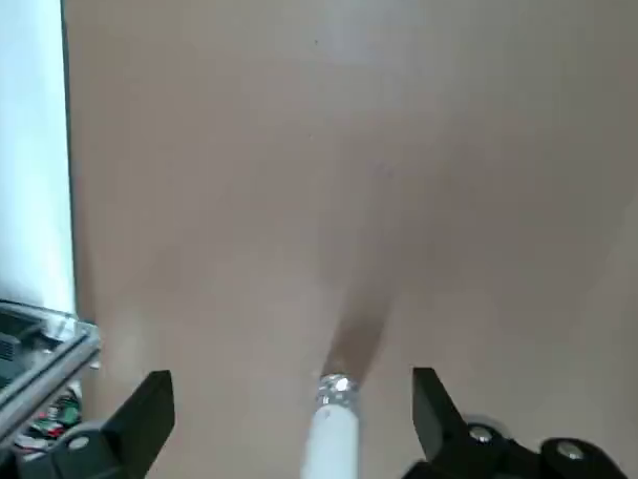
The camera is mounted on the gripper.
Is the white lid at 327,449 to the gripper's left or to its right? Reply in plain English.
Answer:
With respect to the fingers, the white lid at 327,449 is located on the right.
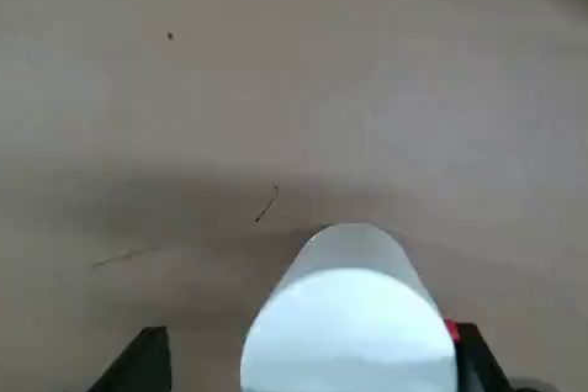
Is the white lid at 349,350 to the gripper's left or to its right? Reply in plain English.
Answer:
With respect to the fingers, the white lid at 349,350 is located on the right.
